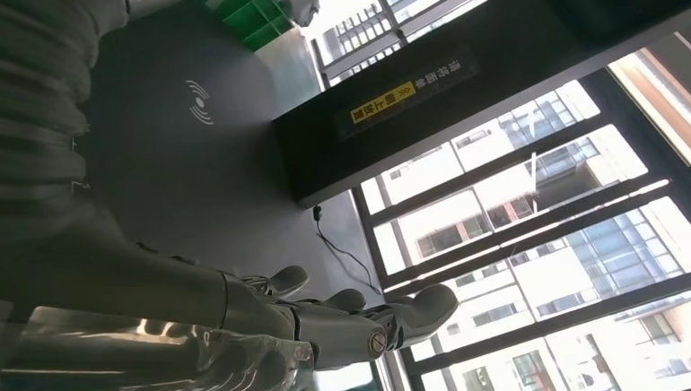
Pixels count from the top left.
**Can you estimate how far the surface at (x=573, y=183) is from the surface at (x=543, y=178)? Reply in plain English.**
The 3D distance between the surface at (x=543, y=178) and the surface at (x=573, y=183) comes to 0.22 m.

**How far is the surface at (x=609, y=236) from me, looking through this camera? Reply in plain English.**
The camera is separated from the surface at (x=609, y=236) by 2.63 m.

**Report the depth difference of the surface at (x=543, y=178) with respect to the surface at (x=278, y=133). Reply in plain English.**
The depth gap between the surface at (x=278, y=133) and the farther surface at (x=543, y=178) is 2.41 m.

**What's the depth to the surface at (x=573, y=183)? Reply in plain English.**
The range from the camera to the surface at (x=573, y=183) is 2.86 m.

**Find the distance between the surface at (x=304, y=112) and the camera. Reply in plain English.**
The camera sees the surface at (x=304, y=112) at a depth of 0.58 m.

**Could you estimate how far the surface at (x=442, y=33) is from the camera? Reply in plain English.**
The surface at (x=442, y=33) sits 0.52 m from the camera.

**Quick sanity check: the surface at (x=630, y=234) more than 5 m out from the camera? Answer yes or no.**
no

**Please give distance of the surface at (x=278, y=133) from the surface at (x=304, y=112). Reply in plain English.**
The surface at (x=278, y=133) and the surface at (x=304, y=112) are 0.05 m apart.

